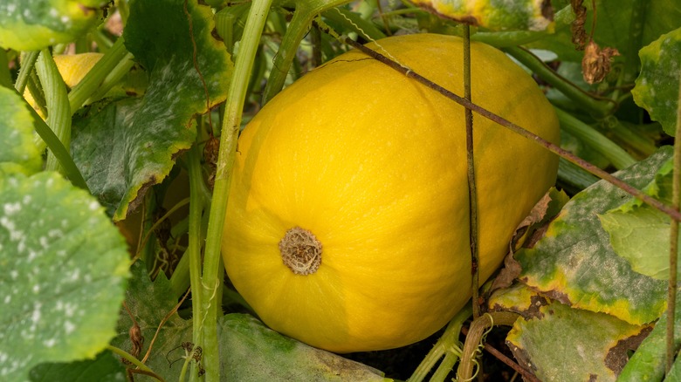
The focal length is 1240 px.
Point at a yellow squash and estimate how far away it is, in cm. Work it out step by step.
Position in the image: (380, 194)
Edge pixels: (251, 303), (521, 71)
Apparent size = √((521 - 251)² + (303 - 71)²) = 356 px
Real size ≈ 22.8 cm
Depth = focal length · real size / apparent size = 1240 · 22.8 / 356 = 79.4 cm
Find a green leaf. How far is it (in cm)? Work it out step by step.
Position in the image: (594, 256)
Edge pixels: (585, 309), (616, 173)
Apparent size = √((616 - 585)² + (309 - 173)²) = 139 px
Real size ≈ 8.9 cm
Depth = focal length · real size / apparent size = 1240 · 8.9 / 139 = 79.4 cm
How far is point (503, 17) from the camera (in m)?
0.666
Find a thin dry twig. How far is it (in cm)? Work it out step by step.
Position in the image: (162, 324)
Edge pixels: (141, 361), (189, 289)
Apparent size = √((189 - 141)² + (361 - 289)²) = 87 px
Real size ≈ 5.6 cm
Depth = focal length · real size / apparent size = 1240 · 5.6 / 87 = 79.8 cm
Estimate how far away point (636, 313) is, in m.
0.764
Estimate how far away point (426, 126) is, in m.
0.779
